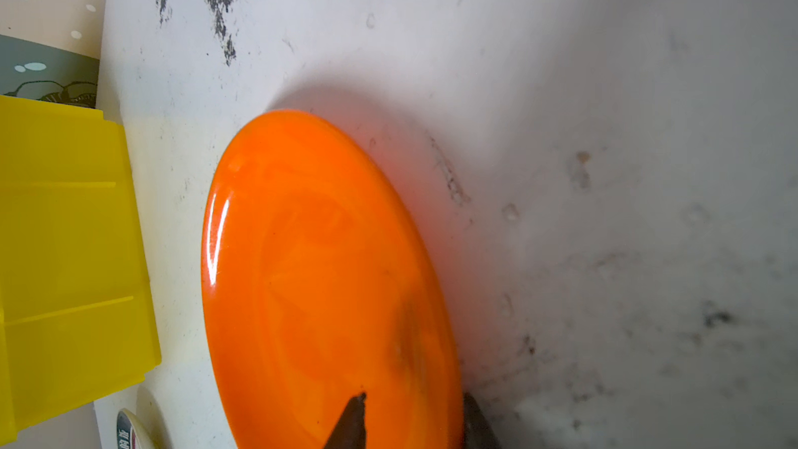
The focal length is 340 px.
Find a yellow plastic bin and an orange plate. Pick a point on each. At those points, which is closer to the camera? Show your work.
Yellow plastic bin: pixel (52, 229), depth ≈ 26.0 cm
Orange plate: pixel (327, 321), depth ≈ 12.5 cm
Depths: 12.5 < 26.0
Closer to the camera: orange plate
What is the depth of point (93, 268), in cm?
27.5
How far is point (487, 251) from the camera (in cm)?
8.8
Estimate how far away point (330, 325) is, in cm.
12.5
